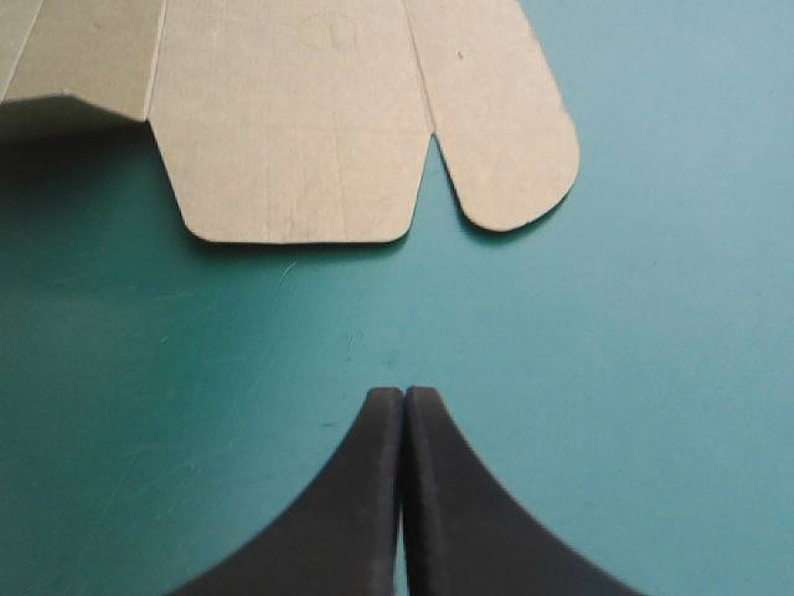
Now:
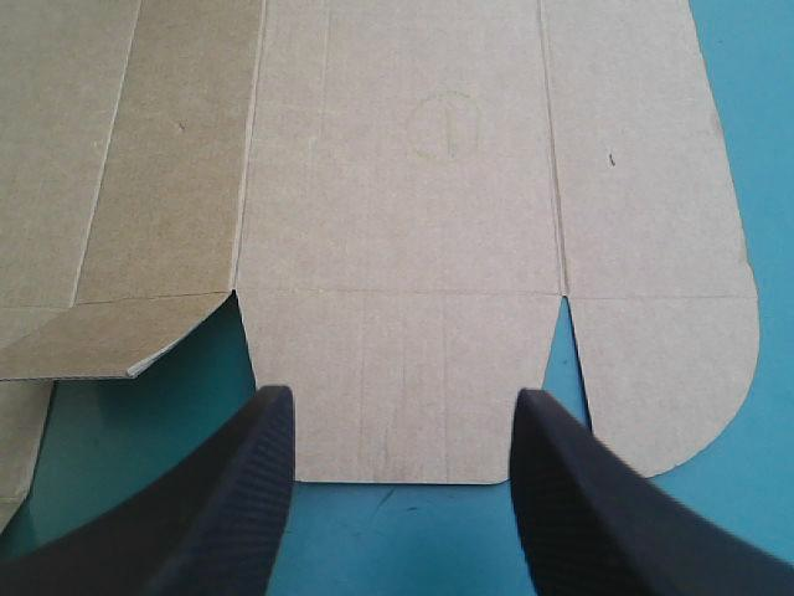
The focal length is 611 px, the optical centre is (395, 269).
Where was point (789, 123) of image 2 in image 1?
[583, 38]
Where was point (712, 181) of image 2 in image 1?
[534, 67]
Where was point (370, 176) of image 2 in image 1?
[268, 56]
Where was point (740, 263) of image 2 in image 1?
[559, 110]
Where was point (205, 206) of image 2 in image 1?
[119, 70]
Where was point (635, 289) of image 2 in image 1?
[486, 125]
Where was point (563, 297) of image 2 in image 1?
[432, 133]
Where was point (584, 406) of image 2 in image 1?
[454, 193]
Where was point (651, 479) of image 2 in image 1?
[507, 233]
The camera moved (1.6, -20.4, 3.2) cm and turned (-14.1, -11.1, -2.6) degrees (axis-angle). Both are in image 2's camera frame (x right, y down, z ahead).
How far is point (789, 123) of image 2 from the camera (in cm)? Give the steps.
In image 1: (583, 38)
Lens distortion: small
With the camera's turn undone = (583, 38) rotated by (14.1, 11.1, 2.6) degrees = (781, -176)
Shift in y = -176 − 123 = -299 px
Pixels from centre = -176 − 269 = -445 px
Depth = (focal length × move down − pixels from centre × move ahead) / shift = (611 × (-20.4) − (-445) × 3.2) / (-299) = (-12464.4 − (-1424)) / (-299) = -11040.4 / (-299) = 36.9 cm
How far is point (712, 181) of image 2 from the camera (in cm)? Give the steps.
In image 1: (534, 67)
Lens distortion: small
With the camera's turn undone = (534, 67) rotated by (14.1, 11.1, 2.6) degrees = (709, -131)
Shift in y = -131 − 181 = -312 px
Pixels from centre = -131 − 269 = -400 px
Depth = (focal length × move down − pixels from centre × move ahead) / shift = (611 × (-20.4) − (-400) × 3.2) / (-312) = (-12464.4 − (-1280)) / (-312) = -11184.4 / (-312) = 35.8 cm
